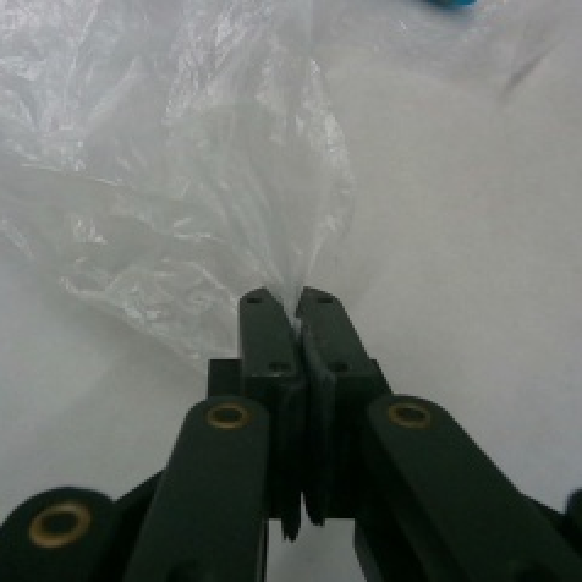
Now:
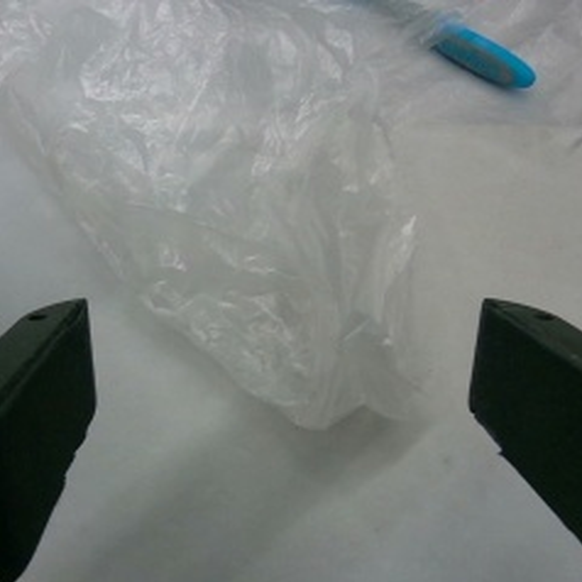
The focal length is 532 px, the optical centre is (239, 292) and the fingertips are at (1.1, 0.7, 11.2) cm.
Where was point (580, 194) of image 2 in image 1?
[530, 132]
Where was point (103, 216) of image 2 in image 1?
out of view
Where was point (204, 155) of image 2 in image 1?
[104, 98]
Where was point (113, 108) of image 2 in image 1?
out of view
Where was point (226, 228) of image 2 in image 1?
[138, 185]
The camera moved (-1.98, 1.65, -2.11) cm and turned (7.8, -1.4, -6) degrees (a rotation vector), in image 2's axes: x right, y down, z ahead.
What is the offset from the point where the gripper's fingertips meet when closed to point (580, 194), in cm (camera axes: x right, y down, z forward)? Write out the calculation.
Same point in image 1: (530, 132)
Lens distortion: small
Corrected for the turn = (530, 132) rotated by (-7.8, 1.4, 6) degrees = (550, 238)
Parallax in y = 238 - 194 = 44 px
Pixels from centre = 238 - 292 = -54 px
Depth = (focal length * move down - pixels from centre * move ahead) / parallax = (532 * 1.65 - (-54) * (-2.11)) / 44 = (877.8 - 113.94) / 44 = 763.86 / 44 = 17.4 cm
Right of the camera: about 11.3 cm
Down from the camera: about -3.3 cm
From the fingertips = (right, down, depth) - fingertips = (11.3, -3.3, 17.4) - (1.1, 0.7, 11.2) = (10.2, -4.0, 6.2) cm
Between the fingers? no
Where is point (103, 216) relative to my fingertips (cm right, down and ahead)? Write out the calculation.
Same point in image 1: out of view, so can't triangulate
Depth: about 17.6 cm
Right of the camera = (x - centre x) * depth / focal length = (103 - 239) * 17.6 / 532 = -4.5 cm
Down from the camera = (y - centre y) * depth / focal length = (216 - 292) * 17.6 / 532 = -2.5 cm
From the fingertips = (right, down, depth) - fingertips = (-4.5, -2.5, 17.6) - (1.1, 0.7, 11.2) = (-5.6, -3.2, 6.4) cm
Between the fingers? no
